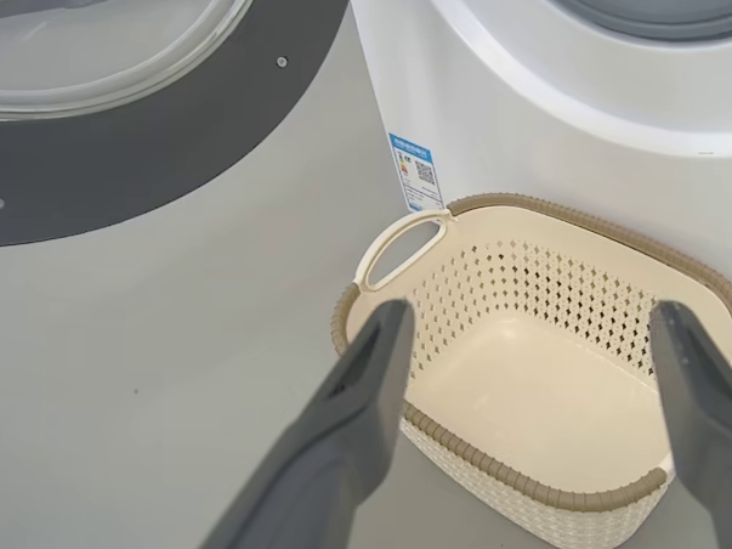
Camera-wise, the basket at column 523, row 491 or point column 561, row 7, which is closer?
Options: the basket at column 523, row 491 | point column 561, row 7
the basket at column 523, row 491
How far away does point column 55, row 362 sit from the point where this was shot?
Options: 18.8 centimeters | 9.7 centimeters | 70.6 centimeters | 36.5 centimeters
70.6 centimeters
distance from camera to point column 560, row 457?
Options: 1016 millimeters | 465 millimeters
465 millimeters
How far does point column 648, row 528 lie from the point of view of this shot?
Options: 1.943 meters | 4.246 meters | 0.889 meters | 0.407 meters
0.407 meters
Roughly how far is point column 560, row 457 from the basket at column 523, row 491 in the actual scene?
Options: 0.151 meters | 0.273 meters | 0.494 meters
0.151 meters
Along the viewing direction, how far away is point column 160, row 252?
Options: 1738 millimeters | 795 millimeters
795 millimeters
